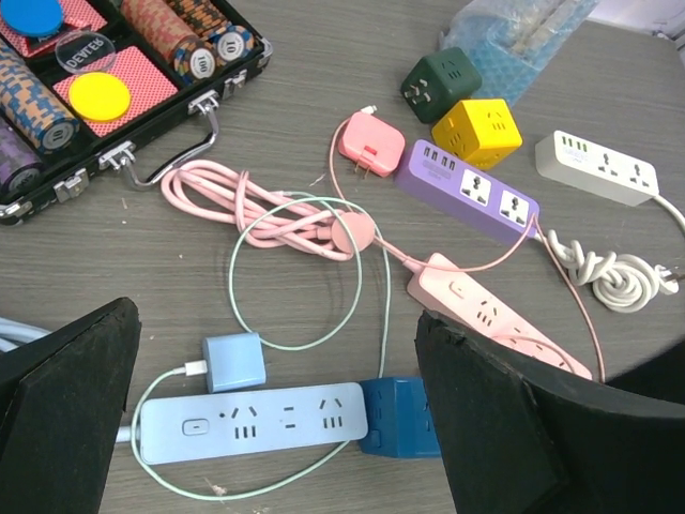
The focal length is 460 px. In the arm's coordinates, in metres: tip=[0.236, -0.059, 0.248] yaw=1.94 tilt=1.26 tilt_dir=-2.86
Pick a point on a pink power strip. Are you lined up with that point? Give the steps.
Pink power strip: at (450, 293)
Going straight down, the gripper lands at: (196, 388)
Offset right in the picture ~ 0.227 m
Offset up in the picture ~ 0.090 m
Picture right, in the arm's axes = (cos(yaw), sin(yaw)) = (cos(1.94), sin(1.94)) = (-0.361, 0.933)
Picture up, in the arm's axes = (-sin(yaw), cos(yaw)) = (-0.933, -0.361)
Move = offset right * picture right + offset up * picture up = 0.227 * (-0.361, 0.933) + 0.090 * (-0.933, -0.361) = (-0.166, 0.179) m
New position = tip + move = (0.236, -0.059) + (-0.166, 0.179) = (0.070, 0.120) m
Length of the move = sqrt((-0.166)**2 + 0.179**2) = 0.244 m
Lined up (within 0.02 m)? 0.244 >= 0.02, so no
